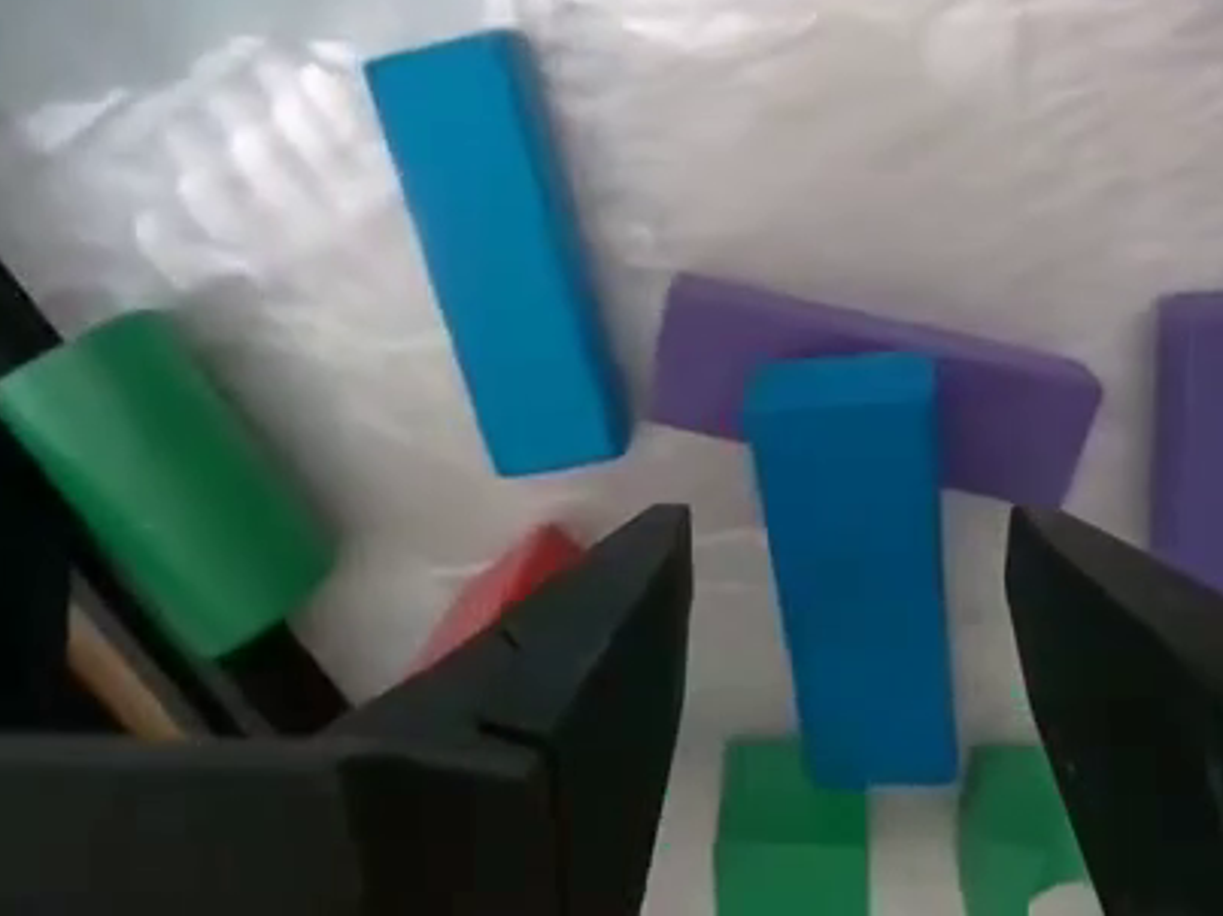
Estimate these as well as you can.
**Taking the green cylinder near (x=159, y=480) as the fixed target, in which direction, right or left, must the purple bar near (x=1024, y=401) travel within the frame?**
left

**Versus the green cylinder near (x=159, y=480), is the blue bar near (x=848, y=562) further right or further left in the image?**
right

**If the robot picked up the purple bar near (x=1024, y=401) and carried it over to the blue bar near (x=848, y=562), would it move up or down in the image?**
down

